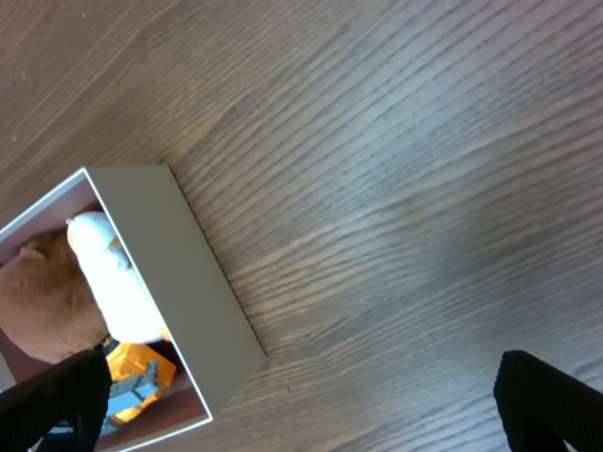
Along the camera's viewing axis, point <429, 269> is 0.30 m out.
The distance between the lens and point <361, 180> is 0.30 m.
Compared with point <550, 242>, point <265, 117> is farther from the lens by 0.05 m.
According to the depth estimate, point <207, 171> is 0.34 m from the camera.
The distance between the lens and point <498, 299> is 0.28 m.
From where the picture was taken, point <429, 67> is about 0.28 m away.
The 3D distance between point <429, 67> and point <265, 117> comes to 0.12 m.
